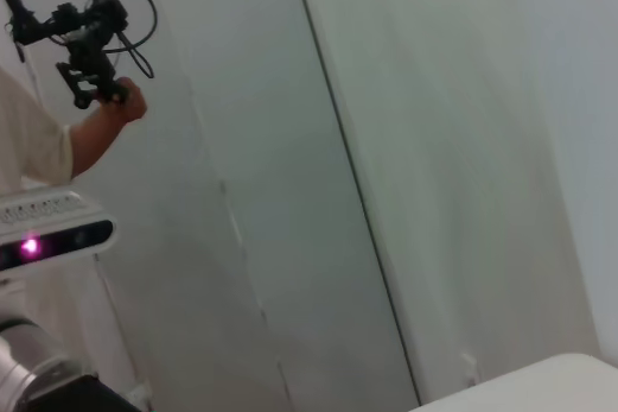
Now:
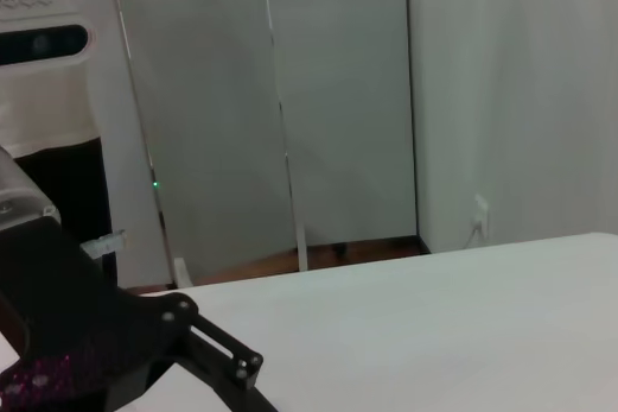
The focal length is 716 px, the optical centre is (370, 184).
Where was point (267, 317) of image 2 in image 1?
out of view
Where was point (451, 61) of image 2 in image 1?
[407, 233]
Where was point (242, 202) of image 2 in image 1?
out of view
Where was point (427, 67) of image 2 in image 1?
[388, 243]
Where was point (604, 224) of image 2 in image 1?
[573, 349]
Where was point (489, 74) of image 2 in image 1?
[441, 237]
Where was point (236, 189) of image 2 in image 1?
[234, 403]
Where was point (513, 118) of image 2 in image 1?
[471, 271]
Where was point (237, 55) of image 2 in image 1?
[214, 273]
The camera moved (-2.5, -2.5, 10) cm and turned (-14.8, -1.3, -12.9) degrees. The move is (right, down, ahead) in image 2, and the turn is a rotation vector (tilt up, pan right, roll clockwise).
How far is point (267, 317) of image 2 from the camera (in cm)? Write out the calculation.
In image 1: out of view, so can't triangulate
Depth by eye ≈ 62.8 cm
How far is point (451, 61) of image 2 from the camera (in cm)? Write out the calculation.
In image 1: (407, 233)
Lens distortion: small
Corrected for the turn = (407, 233) rotated by (14.8, 1.3, 12.9) degrees = (433, 57)
Disparity in x = 433 − 451 = -18 px
Pixels from centre = 433 − 370 = 63 px
Depth = (focal length × move right − pixels from centre × move ahead) ÷ disparity = (716 × (-2.5) − 63 × 10) ÷ (-18) = (-1790 − 630) ÷ (-18) = -2420 ÷ (-18) = 134.4 cm
